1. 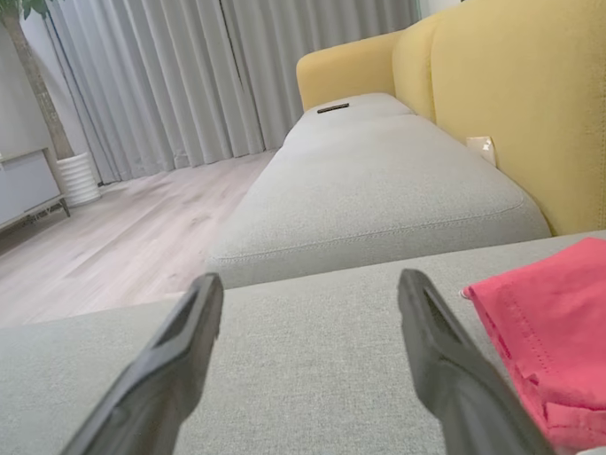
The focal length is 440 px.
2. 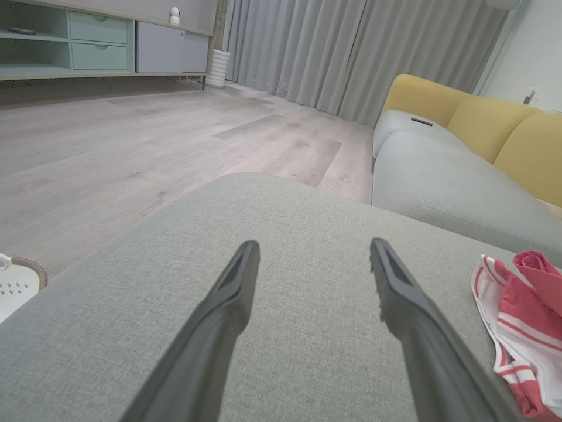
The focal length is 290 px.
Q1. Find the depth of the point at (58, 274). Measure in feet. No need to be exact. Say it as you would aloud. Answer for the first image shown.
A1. six feet

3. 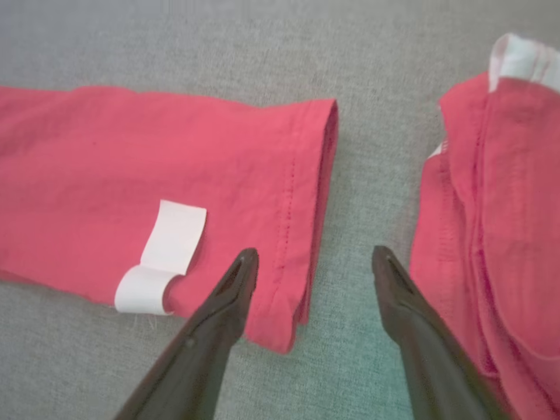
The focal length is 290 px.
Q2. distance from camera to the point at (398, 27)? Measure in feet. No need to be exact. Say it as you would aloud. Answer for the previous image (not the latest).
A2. ten feet

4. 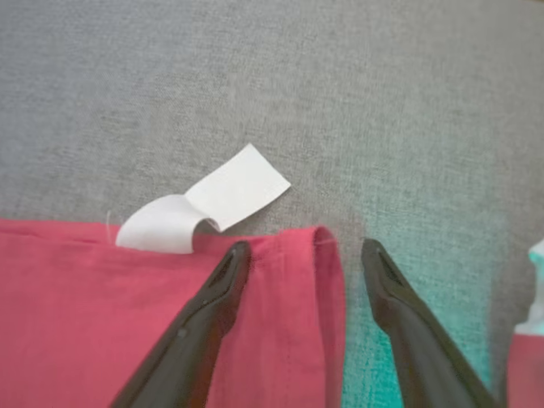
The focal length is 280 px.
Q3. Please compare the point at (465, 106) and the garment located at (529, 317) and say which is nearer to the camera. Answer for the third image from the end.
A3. the garment located at (529, 317)

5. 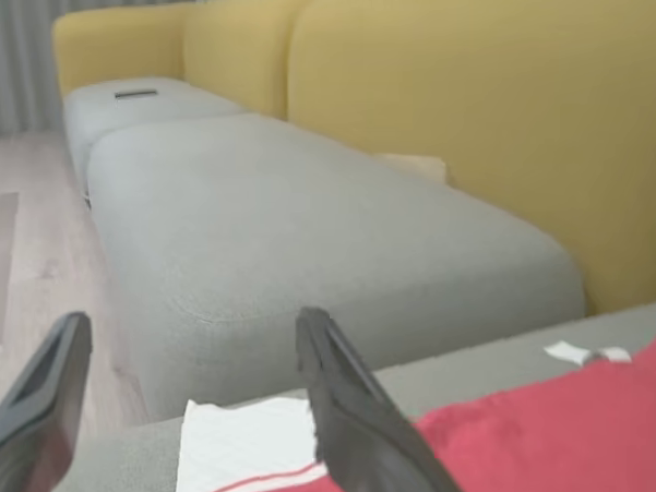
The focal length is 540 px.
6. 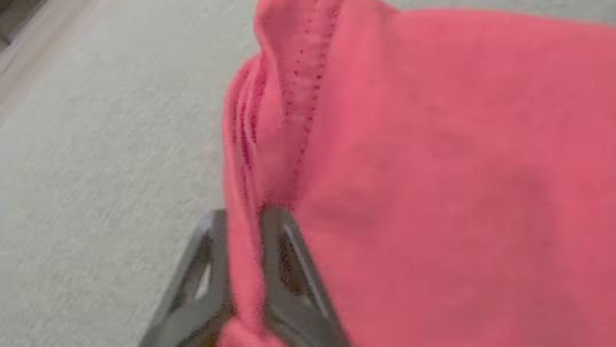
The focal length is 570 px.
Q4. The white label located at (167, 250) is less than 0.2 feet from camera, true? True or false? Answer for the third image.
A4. false

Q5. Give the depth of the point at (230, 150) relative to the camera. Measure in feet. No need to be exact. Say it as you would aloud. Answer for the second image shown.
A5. five feet

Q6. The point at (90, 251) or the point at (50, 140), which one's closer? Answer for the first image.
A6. the point at (90, 251)

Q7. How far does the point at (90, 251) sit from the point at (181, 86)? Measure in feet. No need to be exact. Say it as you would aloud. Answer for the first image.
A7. seven feet

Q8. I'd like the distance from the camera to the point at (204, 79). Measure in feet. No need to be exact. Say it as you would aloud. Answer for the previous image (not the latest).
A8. eight feet

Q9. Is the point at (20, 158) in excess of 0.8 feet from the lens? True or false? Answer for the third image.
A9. false

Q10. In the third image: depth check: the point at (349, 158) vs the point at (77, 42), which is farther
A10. the point at (77, 42)

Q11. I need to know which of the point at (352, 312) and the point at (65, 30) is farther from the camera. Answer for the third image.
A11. the point at (65, 30)

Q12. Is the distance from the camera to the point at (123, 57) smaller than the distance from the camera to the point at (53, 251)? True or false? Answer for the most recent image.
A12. false

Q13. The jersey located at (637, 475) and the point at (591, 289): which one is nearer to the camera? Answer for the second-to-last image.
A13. the jersey located at (637, 475)

